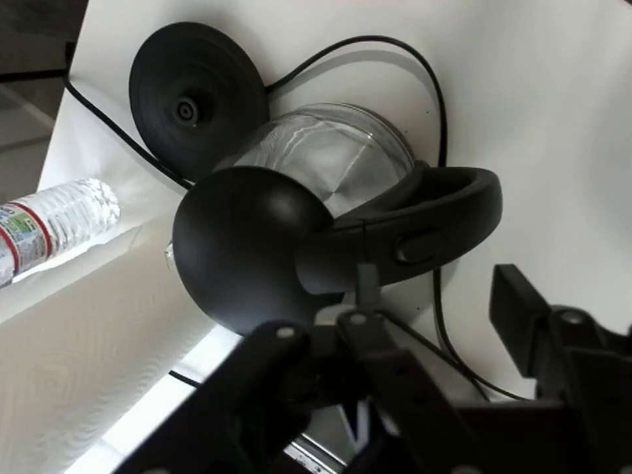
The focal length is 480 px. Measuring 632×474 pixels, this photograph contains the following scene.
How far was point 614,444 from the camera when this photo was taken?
72 mm

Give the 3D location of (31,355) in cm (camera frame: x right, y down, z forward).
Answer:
(-21.4, 9.0, 37.9)

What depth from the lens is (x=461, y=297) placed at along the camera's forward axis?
466 millimetres

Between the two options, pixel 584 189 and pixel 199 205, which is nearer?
pixel 199 205

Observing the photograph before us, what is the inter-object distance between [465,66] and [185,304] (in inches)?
13.90

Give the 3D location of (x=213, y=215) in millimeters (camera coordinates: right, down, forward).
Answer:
(-61, -13, 295)

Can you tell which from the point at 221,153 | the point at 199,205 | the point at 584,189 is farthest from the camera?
the point at 221,153

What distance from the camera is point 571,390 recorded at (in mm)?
90

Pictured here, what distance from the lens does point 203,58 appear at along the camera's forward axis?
18.00 inches

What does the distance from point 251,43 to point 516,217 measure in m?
0.290

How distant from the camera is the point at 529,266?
0.429 m

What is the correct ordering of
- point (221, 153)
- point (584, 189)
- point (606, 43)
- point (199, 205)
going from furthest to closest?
point (221, 153) → point (584, 189) → point (606, 43) → point (199, 205)

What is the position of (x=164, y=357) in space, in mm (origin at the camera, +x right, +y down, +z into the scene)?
(-147, 118, 483)

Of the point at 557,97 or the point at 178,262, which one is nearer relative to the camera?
the point at 178,262

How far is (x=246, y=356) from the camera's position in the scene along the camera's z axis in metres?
0.110

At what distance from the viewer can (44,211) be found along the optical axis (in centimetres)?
50.8

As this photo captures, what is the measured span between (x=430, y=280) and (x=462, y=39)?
0.728 feet

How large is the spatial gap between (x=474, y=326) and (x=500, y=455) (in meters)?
0.416

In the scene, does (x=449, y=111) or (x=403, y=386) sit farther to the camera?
(x=449, y=111)

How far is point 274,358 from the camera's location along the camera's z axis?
0.354 ft

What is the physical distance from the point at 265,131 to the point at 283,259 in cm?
13.8

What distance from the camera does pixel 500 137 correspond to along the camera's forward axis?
0.399 m

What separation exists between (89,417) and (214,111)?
11.28 inches
